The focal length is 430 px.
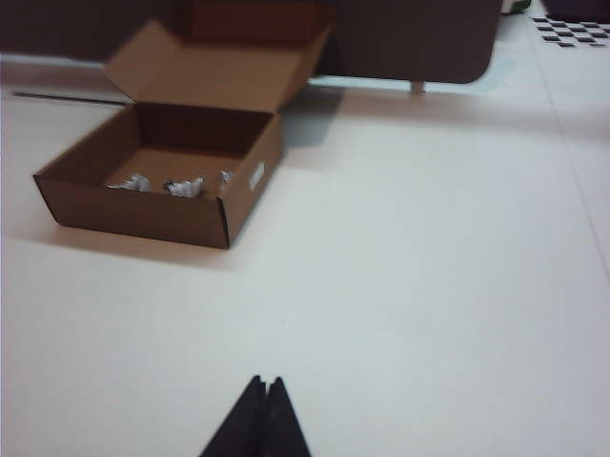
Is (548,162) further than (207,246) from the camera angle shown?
Yes

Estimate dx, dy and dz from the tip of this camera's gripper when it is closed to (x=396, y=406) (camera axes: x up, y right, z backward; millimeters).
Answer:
(-89, 70, -210)

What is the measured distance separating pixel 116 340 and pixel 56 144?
0.39m

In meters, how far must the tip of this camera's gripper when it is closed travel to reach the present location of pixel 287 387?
0.24

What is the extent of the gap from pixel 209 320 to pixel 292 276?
0.09 m

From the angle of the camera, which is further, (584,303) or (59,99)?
(59,99)

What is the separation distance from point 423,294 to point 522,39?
74.5 centimetres

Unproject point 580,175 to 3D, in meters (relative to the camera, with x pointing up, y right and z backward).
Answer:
(0.061, 0.320, -0.515)

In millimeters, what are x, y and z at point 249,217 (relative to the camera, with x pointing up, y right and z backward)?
(11, -67, -475)

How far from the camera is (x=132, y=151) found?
0.58 metres

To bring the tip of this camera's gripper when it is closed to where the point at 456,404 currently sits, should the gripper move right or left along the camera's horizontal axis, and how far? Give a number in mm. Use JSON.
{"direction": "right", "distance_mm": 111}

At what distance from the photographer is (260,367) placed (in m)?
0.33

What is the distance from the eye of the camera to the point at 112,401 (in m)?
0.32

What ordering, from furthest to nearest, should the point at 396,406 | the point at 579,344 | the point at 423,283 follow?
the point at 423,283, the point at 579,344, the point at 396,406

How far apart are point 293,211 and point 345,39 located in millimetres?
345

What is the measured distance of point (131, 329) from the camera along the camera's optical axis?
364 mm

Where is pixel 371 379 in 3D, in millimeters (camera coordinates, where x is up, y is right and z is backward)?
(-113, 45, -322)

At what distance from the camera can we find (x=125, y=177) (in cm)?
54.1

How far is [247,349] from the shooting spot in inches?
13.57

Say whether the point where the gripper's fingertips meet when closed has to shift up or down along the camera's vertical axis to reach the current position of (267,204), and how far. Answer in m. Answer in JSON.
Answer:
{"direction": "up", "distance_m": 0.063}

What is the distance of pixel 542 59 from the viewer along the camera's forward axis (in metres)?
0.80

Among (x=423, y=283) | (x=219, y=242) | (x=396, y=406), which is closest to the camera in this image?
(x=396, y=406)

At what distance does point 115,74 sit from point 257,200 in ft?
0.89

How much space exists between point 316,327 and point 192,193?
228mm

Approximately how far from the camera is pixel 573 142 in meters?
0.57

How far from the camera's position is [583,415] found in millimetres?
295

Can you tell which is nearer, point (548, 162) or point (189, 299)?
point (189, 299)
